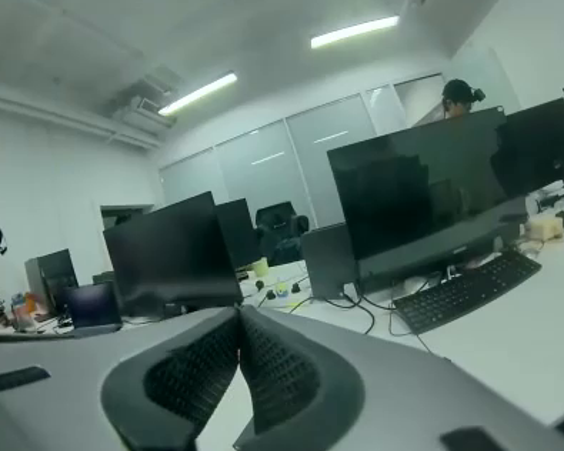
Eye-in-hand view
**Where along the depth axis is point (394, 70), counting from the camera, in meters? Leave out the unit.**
2.926

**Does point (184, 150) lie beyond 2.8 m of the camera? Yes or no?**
Yes.

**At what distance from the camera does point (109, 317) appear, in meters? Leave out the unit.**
0.852

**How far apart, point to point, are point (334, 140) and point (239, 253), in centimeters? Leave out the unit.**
266.3

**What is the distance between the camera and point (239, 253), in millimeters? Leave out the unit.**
1253

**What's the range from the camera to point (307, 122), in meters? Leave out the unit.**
3.235

